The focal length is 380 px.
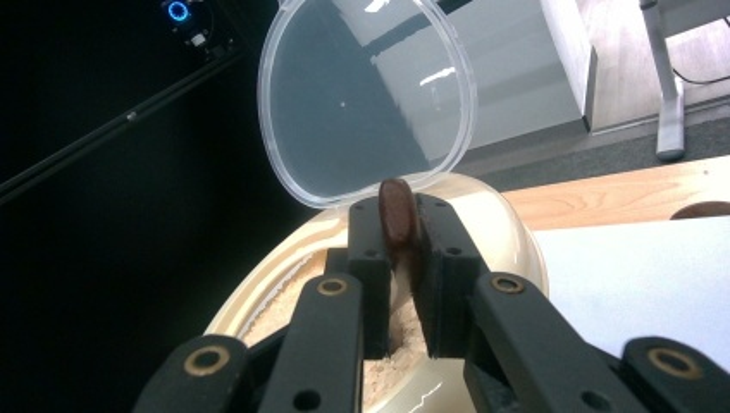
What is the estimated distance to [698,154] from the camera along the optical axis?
1.253 m

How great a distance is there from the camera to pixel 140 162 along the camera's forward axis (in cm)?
107.9

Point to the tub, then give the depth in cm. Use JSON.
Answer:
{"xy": [508, 238], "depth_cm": 15.5}

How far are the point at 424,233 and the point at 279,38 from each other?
0.654 ft

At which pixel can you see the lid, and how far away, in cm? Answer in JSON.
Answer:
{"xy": [371, 95], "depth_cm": 20.9}

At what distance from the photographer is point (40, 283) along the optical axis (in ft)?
2.928

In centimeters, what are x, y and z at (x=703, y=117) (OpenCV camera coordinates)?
(124.6, -32.4, 136.6)

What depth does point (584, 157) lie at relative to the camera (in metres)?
1.549

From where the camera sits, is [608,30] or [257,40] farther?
[608,30]

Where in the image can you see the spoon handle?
[396, 198]

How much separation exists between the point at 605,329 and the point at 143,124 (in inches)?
47.81

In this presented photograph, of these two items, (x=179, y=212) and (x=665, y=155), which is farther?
(x=665, y=155)

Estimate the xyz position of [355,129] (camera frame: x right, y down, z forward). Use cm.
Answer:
(-0.5, -4.6, 22.6)

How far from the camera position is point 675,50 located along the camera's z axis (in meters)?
1.750

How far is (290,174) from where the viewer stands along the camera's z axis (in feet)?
0.904

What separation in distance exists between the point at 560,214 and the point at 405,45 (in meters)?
0.293

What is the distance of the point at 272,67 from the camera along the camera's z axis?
252 mm

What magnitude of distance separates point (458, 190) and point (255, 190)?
1.232 metres

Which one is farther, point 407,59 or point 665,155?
point 665,155

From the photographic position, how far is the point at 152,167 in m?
1.101
